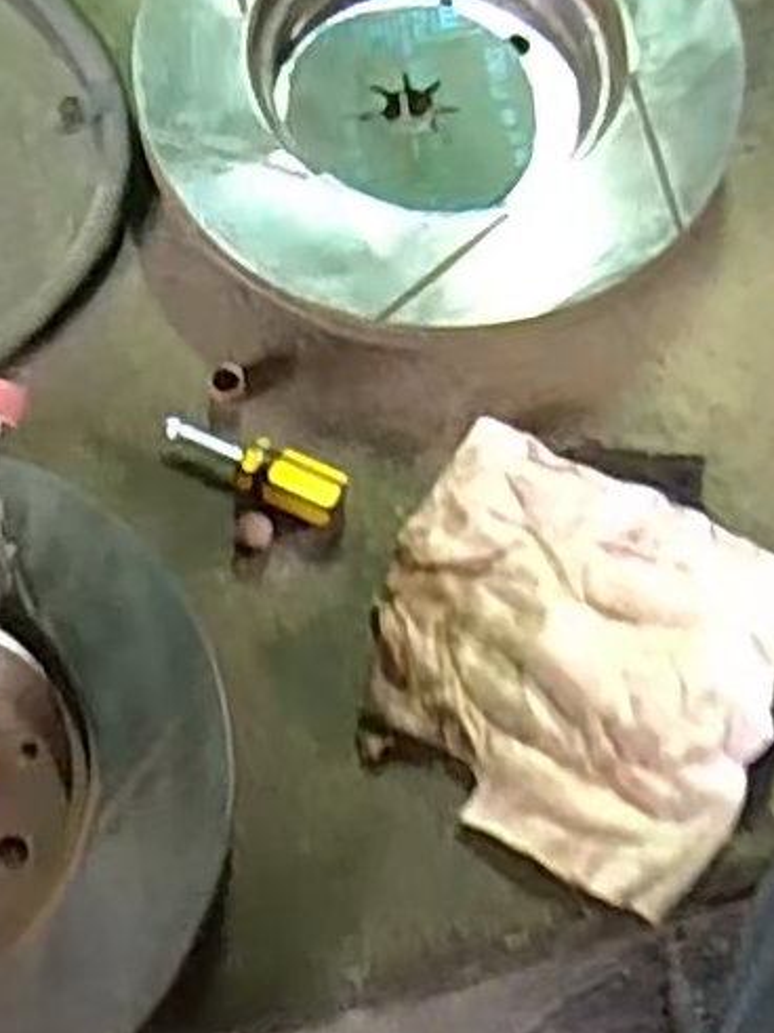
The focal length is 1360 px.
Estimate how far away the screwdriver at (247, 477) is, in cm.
55.9
